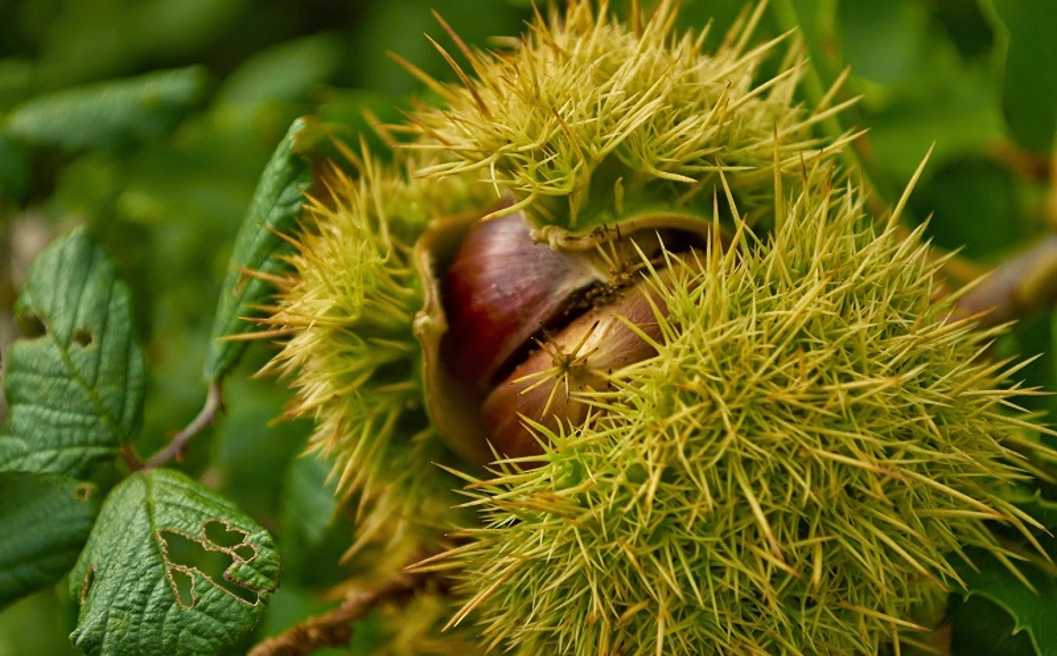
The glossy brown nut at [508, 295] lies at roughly sixteen centimetres from the camera.
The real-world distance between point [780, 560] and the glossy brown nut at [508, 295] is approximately four centimetres.
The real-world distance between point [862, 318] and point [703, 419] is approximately two centimetres.
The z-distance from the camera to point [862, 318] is fourteen centimetres.
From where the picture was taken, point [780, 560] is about fourteen centimetres away.
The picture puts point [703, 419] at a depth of fourteen centimetres.
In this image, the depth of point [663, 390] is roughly fourteen centimetres.
